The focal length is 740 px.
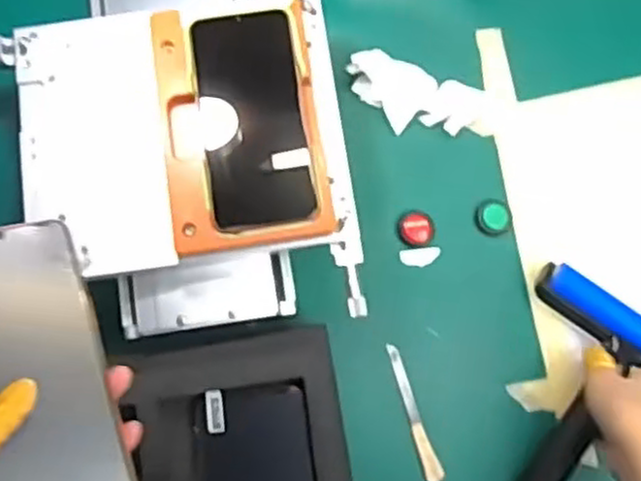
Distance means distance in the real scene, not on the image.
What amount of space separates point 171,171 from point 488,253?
291 millimetres

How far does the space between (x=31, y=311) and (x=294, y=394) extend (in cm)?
20.4

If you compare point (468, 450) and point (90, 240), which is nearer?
point (90, 240)

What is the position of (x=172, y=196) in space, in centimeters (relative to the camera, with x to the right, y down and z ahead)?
(-10.4, -3.1, 51.2)

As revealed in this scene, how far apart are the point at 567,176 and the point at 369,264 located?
197 mm

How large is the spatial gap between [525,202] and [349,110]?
0.18 meters

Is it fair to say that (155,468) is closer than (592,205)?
Yes

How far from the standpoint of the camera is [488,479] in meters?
0.62

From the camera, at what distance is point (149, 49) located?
0.53 metres

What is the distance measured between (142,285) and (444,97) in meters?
0.31

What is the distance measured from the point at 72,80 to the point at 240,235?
0.18 meters

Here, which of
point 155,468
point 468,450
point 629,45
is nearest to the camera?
point 155,468

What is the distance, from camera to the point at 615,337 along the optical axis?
0.61m

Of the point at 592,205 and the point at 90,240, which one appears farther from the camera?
the point at 592,205

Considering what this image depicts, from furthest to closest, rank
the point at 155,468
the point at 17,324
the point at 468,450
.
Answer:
the point at 468,450 > the point at 155,468 > the point at 17,324

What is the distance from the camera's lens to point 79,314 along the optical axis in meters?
0.40

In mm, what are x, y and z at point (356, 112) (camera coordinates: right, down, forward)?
(32, -115, 651)

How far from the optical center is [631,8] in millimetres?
766

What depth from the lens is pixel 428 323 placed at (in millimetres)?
645

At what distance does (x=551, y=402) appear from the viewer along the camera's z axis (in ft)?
2.07

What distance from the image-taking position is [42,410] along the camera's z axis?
0.37 m

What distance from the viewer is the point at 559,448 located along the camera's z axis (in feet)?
1.99

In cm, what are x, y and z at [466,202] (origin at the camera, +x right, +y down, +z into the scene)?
(12.9, -3.5, 65.6)
